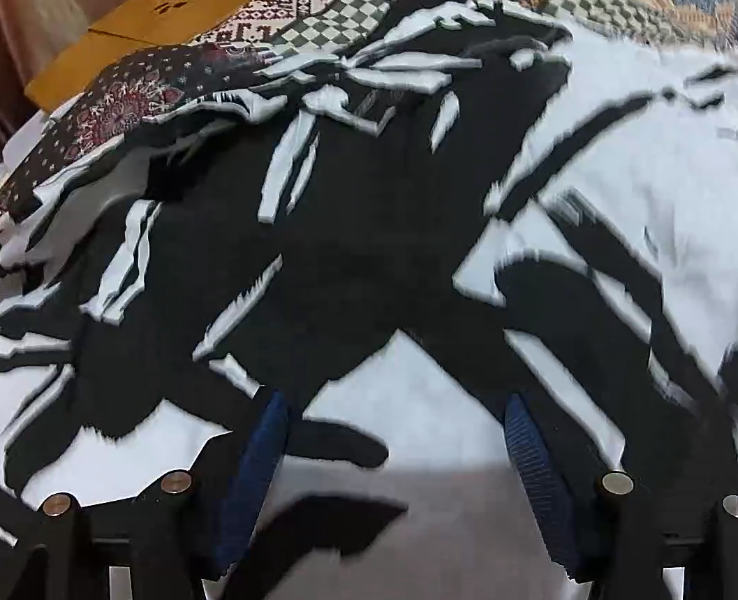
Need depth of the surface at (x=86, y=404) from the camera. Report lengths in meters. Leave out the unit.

0.12

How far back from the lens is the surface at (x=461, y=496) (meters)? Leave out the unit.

0.11

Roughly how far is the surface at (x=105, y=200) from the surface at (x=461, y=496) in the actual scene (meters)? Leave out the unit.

0.19

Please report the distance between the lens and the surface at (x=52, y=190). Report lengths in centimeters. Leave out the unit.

15

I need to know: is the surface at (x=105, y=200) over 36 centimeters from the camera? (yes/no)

no

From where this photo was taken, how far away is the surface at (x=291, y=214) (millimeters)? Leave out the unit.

177

